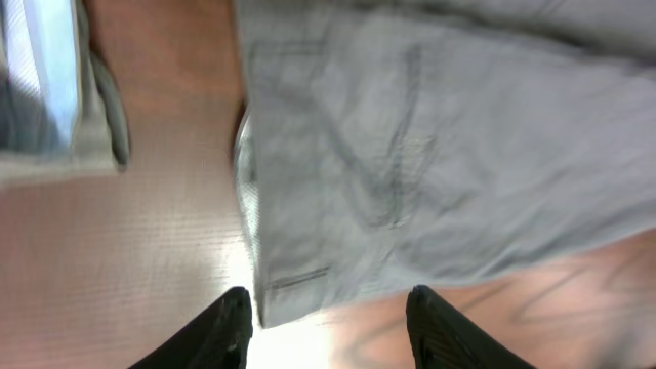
Operator: If I wanted my jaws lined up with the fabric at x=452, y=163, how far would I slide sideways? Report lengths in inches.
Robot: 4 inches to the right
Operator: Looking down the gripper's axis, how far ahead of the tips is the fabric at x=452, y=163? Report lengths in inches.
Robot: Around 7 inches
